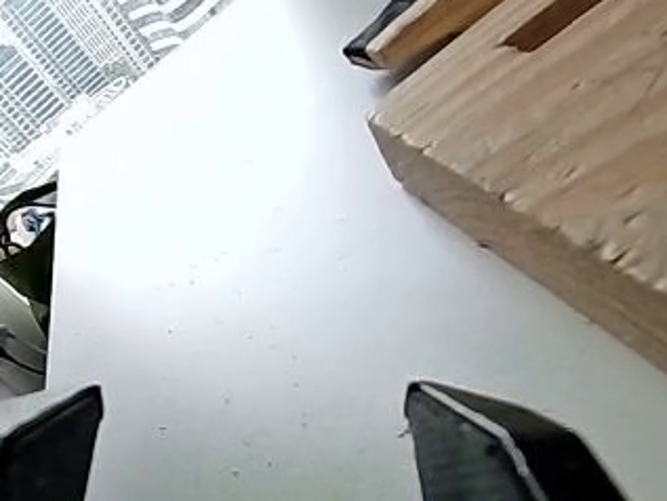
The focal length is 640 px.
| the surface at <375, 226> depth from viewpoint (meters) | 0.193 |
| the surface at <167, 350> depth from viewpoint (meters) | 0.203 |
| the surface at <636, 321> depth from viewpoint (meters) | 0.111 |
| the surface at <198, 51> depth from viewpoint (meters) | 0.456 |
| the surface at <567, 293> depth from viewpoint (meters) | 0.133 |
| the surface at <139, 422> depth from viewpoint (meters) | 0.181 |
